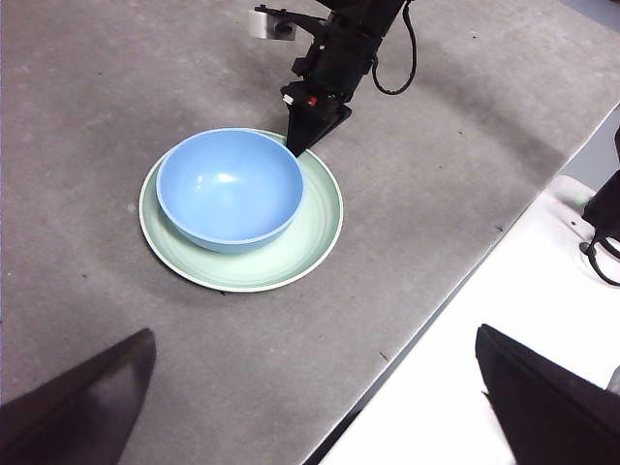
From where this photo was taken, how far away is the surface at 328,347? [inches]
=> 15.5 in
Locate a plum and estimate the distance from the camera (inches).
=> I can't find the plum in this picture.
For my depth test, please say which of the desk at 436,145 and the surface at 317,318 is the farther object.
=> the desk at 436,145
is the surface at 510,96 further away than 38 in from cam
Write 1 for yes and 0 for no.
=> 0
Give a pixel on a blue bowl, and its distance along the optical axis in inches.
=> 230,187, 18.6 in
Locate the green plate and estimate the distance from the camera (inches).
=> 315,218, 18.3 in
